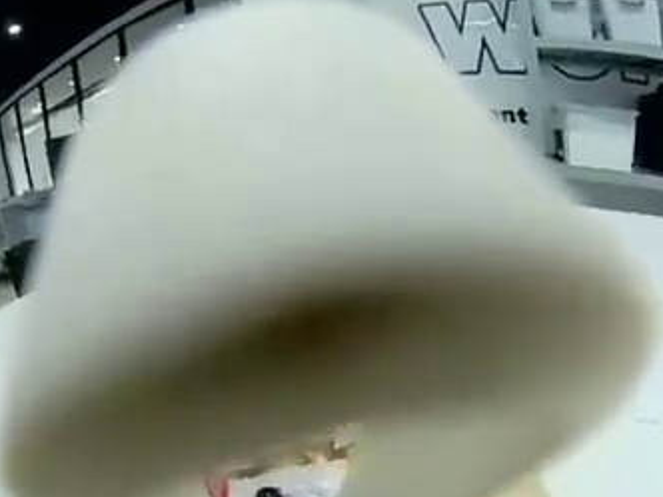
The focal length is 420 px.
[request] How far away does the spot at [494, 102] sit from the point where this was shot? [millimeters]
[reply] 2174 mm
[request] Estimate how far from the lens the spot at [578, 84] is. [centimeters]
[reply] 192.9 cm
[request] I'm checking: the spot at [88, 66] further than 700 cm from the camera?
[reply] no
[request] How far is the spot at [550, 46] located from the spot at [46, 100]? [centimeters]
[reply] 541.0 cm
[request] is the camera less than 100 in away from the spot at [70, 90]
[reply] no
